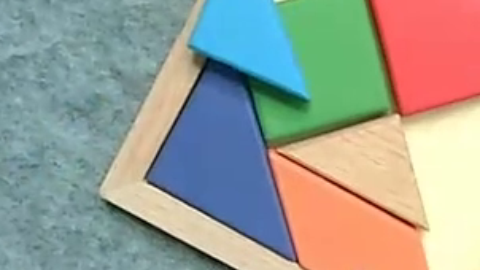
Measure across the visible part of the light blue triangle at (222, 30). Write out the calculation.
Real size ≈ 2.4 cm
Opposite edges: (190, 42), (278, 10)
Apparent size = √((278 - 190)² + (42 - 10)²) = 94 px
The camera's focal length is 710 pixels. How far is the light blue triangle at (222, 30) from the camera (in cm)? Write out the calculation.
Distance = focal length × real size / apparent size = 710 × 2.4 / 94 = 18.1 cm
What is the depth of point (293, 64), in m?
0.182
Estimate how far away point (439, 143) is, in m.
0.202
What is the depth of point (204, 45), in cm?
18.2
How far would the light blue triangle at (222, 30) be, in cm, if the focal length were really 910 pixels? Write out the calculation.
Distance = focal length × real size / apparent size = 910 × 2.4 / 94 = 23.2 cm
